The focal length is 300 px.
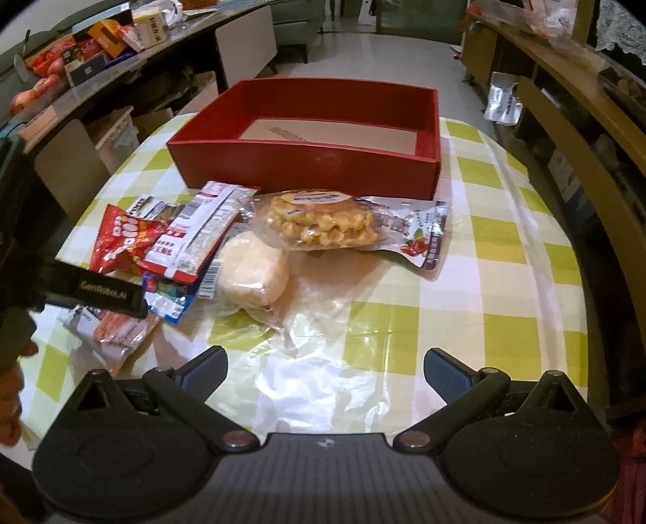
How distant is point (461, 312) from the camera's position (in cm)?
22.4

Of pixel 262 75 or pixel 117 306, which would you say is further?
pixel 262 75

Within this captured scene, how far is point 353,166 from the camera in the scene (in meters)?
0.25

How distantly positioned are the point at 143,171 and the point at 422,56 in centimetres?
176.9

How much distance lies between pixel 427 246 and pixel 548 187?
53.0cm

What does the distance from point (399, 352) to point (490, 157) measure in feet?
1.01

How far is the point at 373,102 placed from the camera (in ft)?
1.15

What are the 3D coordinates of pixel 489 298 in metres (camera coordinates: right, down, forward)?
(0.140, 0.014, 0.229)

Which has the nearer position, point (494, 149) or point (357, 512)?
point (357, 512)

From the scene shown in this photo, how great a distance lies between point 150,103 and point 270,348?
2.563ft

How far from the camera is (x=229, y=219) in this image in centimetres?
25.8

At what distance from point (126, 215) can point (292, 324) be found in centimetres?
20.7

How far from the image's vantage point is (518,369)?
0.636ft

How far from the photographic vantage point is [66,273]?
0.12 meters

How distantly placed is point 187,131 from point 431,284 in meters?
0.31

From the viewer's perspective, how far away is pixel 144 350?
0.22m

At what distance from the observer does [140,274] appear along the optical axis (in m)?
0.26

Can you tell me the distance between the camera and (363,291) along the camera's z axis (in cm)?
24.3

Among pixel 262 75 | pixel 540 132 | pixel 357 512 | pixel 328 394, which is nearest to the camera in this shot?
pixel 357 512

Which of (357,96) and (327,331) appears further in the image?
(357,96)

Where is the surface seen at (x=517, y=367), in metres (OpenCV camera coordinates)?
(0.150, 0.067, 0.195)

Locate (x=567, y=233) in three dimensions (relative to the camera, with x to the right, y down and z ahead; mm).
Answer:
(478, -94, 448)

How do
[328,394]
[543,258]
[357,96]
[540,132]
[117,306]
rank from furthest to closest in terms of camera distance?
[540,132] → [357,96] → [543,258] → [328,394] → [117,306]
